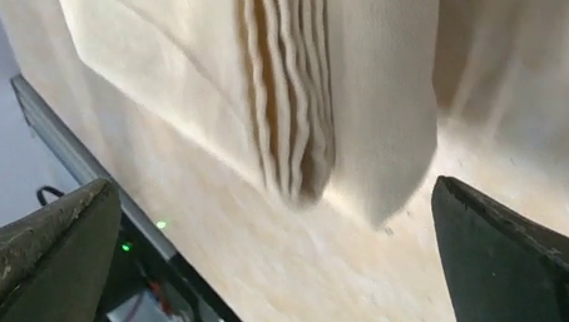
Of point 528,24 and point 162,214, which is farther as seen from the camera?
point 162,214

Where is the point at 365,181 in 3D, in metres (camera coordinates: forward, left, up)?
(0.141, -0.021, -0.005)

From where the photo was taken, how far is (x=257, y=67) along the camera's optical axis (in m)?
0.13

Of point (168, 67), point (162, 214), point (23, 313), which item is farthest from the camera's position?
point (162, 214)

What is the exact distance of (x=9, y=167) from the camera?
2.573 ft

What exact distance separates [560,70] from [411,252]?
0.11m

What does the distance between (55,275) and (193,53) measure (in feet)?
0.26

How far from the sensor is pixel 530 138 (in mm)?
145

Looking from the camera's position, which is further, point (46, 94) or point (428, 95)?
point (46, 94)

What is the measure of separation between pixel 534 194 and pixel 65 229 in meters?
0.12

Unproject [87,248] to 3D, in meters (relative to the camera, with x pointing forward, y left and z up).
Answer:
(0.125, 0.045, -0.020)

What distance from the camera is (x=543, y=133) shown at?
5.56 inches

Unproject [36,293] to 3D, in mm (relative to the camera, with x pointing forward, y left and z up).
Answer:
(101, 45, -24)

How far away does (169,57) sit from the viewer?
0.18 metres

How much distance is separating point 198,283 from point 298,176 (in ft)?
1.28

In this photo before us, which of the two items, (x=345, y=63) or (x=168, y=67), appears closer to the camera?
(x=345, y=63)

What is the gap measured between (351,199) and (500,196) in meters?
0.05

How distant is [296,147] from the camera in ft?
0.44

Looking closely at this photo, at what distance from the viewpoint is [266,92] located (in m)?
0.13

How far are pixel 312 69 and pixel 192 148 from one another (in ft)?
0.74

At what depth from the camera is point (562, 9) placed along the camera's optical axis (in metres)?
0.12

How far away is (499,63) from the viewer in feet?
0.46

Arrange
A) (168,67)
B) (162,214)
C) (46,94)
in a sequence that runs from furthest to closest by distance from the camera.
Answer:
(46,94), (162,214), (168,67)
